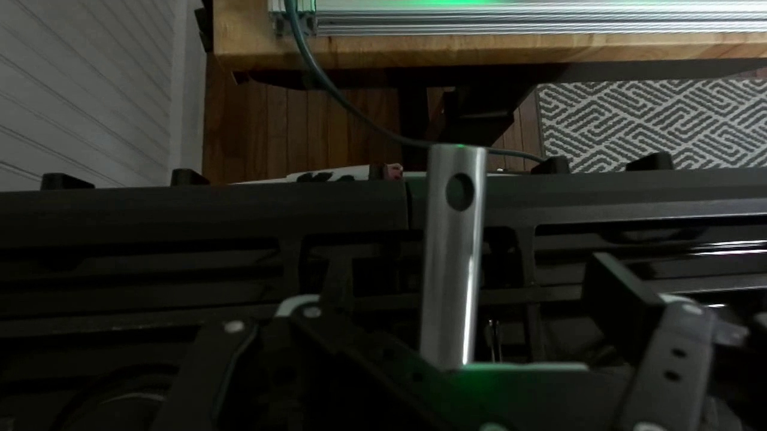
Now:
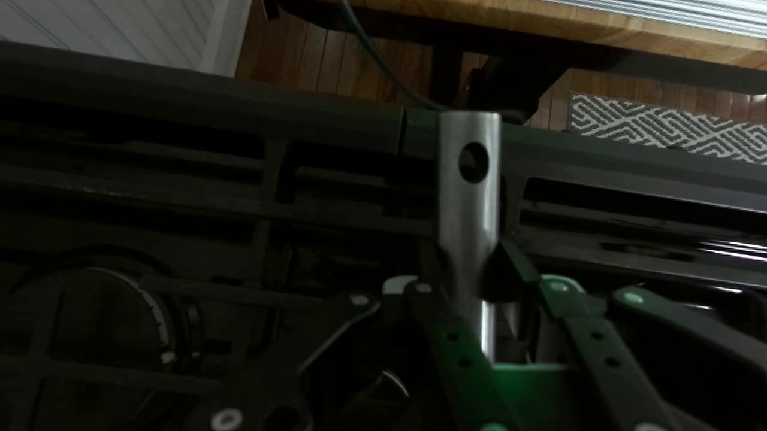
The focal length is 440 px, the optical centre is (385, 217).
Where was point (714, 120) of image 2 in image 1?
[675, 83]
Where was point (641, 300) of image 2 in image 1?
on the gripper
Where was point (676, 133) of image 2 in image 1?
[641, 102]
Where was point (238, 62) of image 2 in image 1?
[204, 111]
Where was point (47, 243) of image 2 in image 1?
[76, 376]
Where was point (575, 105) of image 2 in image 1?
[541, 93]
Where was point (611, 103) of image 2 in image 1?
[575, 85]
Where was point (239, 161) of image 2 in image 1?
[253, 259]
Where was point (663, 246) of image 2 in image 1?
[670, 260]
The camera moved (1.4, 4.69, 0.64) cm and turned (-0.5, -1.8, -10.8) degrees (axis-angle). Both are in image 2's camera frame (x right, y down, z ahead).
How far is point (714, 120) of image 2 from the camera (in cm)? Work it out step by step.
Same point in image 1: (675, 83)
Lens distortion: small
Without the rotation = (675, 83) rotated by (0.5, 1.8, 10.8) degrees = (717, 135)
Parallax in y = 135 - 120 = 15 px
Pixels from centre = 135 - 217 = -82 px
Depth = (focal length × move down - pixels from centre × move ahead) / parallax = (440 × 4.69 - (-82) × 0.64) / 15 = (2063.6 - (-52.48)) / 15 = 2116.08 / 15 = 141.1 cm
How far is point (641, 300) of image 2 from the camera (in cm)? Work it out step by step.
Same point in image 1: it moves with the camera, so can't triangulate
Depth by eye ≈ 12.1 cm
